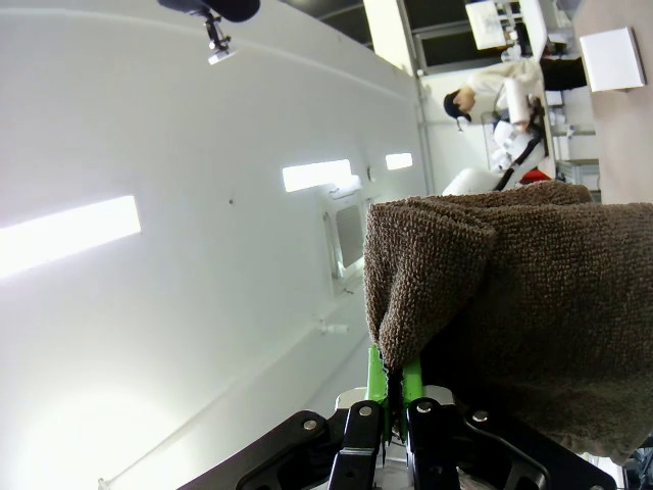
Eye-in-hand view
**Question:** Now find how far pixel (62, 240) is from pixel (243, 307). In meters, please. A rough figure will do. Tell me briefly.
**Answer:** Close to 1.1 m.

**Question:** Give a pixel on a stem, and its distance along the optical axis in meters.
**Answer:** This photo doesn't show any stem.

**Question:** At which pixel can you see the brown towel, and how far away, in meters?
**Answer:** (531, 306), 0.1 m

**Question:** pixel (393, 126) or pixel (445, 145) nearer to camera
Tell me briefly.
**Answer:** Going with pixel (393, 126).

